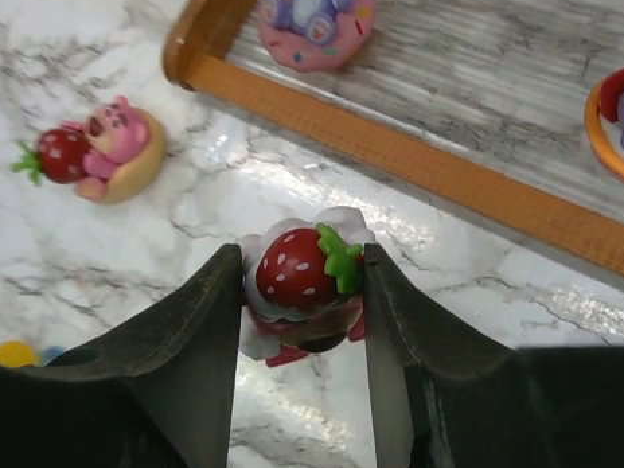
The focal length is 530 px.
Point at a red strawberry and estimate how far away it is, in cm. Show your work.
Position in the image: (59, 151)
Opposite edges: (51, 131), (51, 179)
Size in pixels = 179 - 131 = 48 px
Physical size ≈ 2.6 cm
Depth = focal length · physical size / size in pixels = 530 · 2.6 / 48 = 28.7 cm
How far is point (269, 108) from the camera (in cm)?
27.7
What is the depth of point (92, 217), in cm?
32.1
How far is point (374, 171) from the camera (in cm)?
27.8
